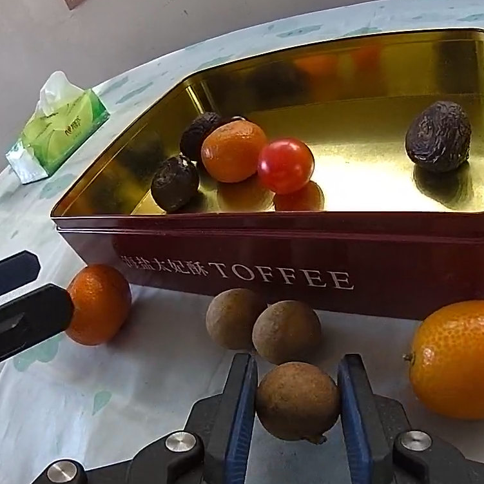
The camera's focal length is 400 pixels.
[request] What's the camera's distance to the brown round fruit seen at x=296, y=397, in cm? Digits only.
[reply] 10.7
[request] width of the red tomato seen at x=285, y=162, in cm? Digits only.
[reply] 3.0
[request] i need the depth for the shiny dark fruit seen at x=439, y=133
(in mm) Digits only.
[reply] 172
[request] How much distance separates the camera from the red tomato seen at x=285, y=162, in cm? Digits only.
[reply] 20.0
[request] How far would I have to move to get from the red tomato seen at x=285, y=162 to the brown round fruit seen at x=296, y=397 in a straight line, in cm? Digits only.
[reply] 13.0
